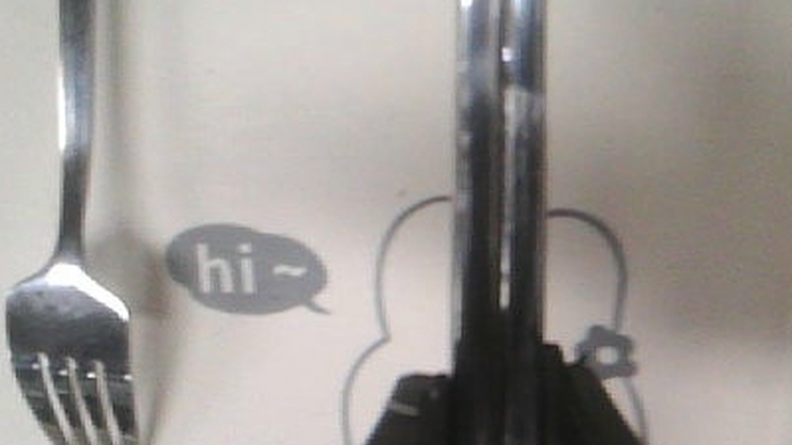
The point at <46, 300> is 15 mm above the work surface.
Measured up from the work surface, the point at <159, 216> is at 0 mm.
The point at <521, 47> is 71 mm above the work surface.
